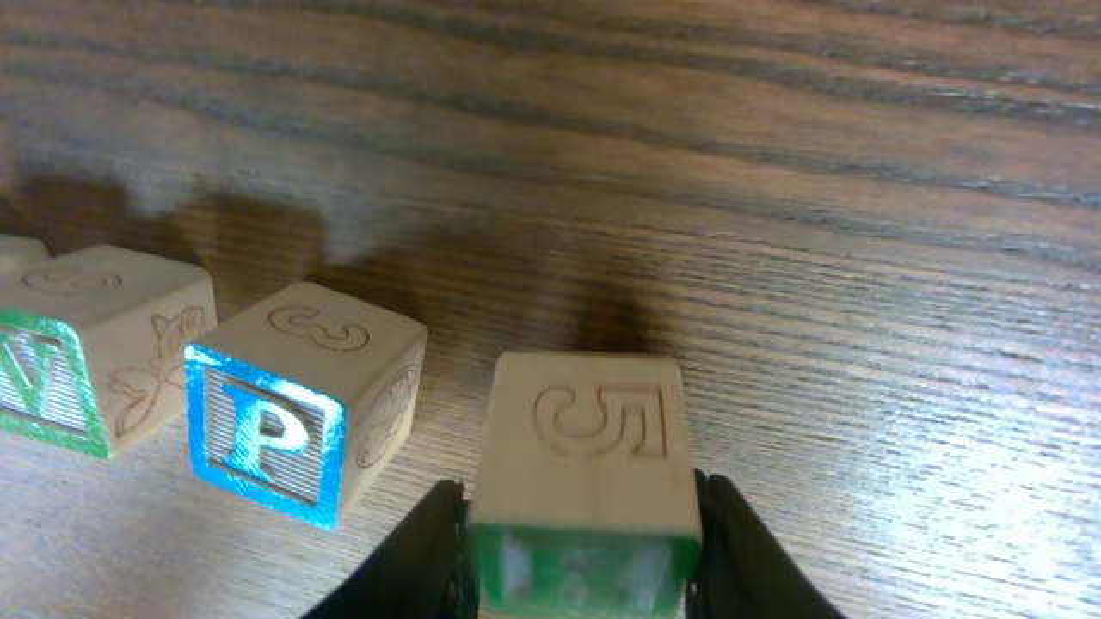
Query: What's the z-distance of the wooden block at x=303, y=370 from the camera?
Result: 9.1 cm
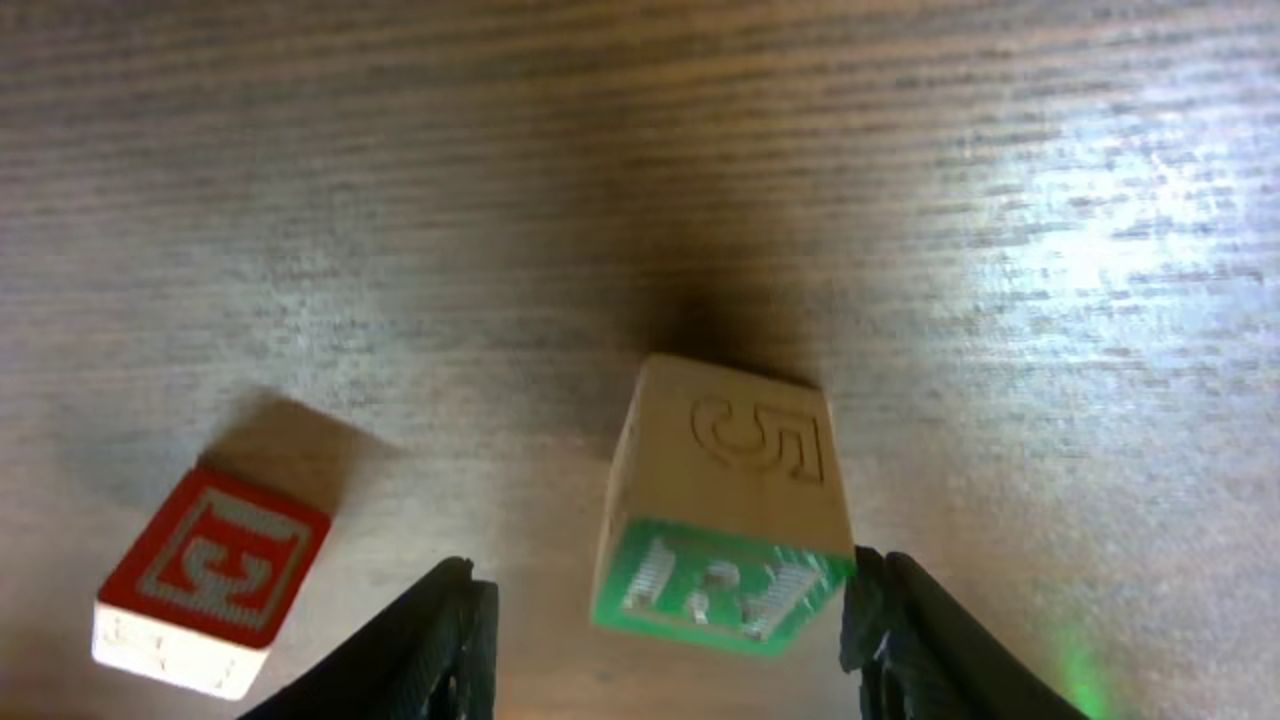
Query: What's the z-distance of the wooden block at x=203, y=587 from the camera?
Result: 11.9 cm
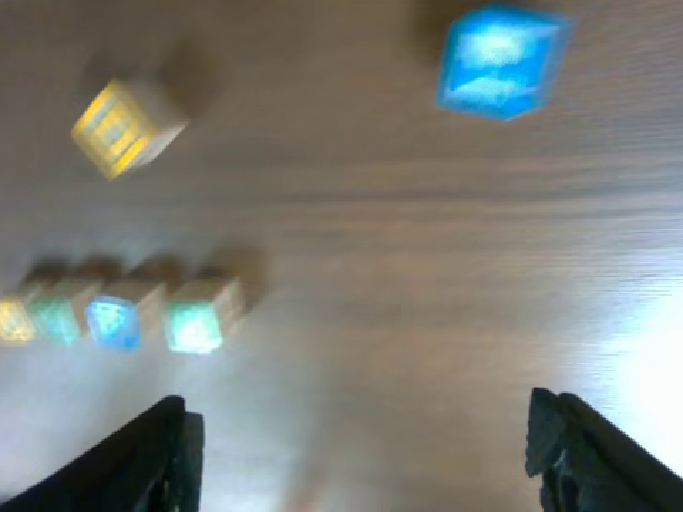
Query: What's the z-distance of the wooden block at x=207, y=305 from the camera?
Result: 26.1 cm
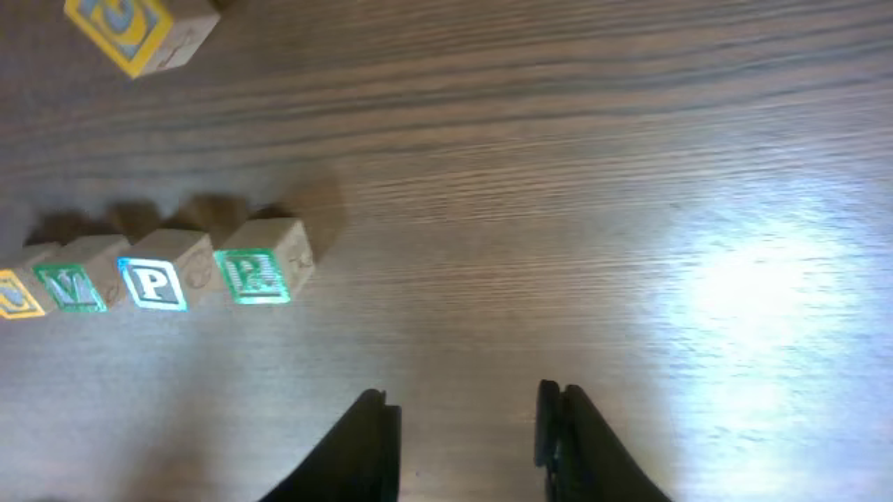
Query: What's the z-distance of the wooden block at x=265, y=257 from the camera?
Result: 20.5 cm
